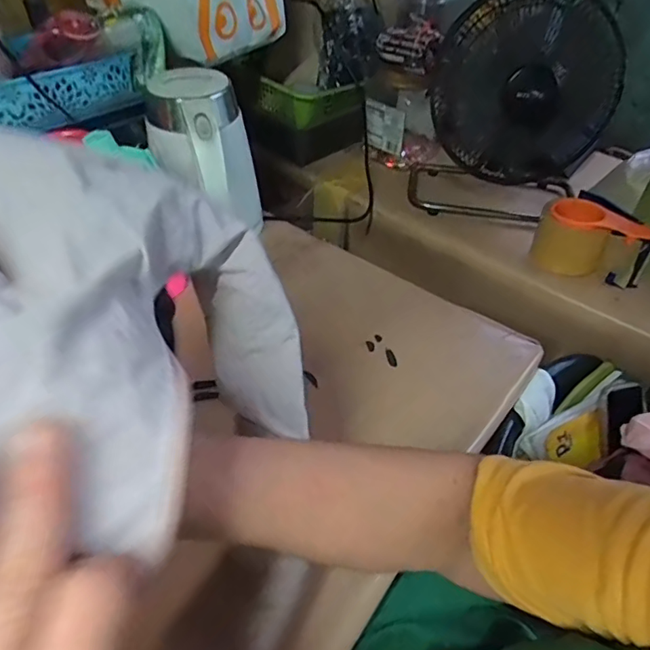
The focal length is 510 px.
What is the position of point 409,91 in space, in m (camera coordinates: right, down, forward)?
(0.148, -0.406, 0.891)

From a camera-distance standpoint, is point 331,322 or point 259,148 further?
point 259,148

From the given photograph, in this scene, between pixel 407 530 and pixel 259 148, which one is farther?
pixel 259 148

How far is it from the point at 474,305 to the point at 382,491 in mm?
634

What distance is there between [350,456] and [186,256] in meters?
0.146

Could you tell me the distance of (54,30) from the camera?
23.42 inches

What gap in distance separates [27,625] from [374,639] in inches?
15.51

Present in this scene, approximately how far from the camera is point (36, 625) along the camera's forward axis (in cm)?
15.3

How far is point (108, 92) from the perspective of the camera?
70.3 cm

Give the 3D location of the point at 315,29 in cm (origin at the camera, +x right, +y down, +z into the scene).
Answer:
(-1.7, -55.1, 96.2)

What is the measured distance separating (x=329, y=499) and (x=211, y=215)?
0.552 feet

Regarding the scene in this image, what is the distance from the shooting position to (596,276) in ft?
2.474

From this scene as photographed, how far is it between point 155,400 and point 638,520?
0.751ft

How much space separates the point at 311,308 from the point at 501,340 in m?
0.246

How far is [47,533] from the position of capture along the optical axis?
6.60 inches

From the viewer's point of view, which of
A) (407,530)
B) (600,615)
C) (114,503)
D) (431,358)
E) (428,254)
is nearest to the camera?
(114,503)

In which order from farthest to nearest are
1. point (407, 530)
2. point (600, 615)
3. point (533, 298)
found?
point (533, 298)
point (407, 530)
point (600, 615)

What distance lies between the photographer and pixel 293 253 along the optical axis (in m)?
0.755

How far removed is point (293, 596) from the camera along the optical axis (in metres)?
0.337

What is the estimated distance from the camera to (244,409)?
1.075ft

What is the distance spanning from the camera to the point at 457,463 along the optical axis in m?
0.319

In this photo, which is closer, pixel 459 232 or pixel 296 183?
pixel 459 232

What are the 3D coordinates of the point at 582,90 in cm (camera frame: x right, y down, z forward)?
(40.5, -36.9, 79.3)
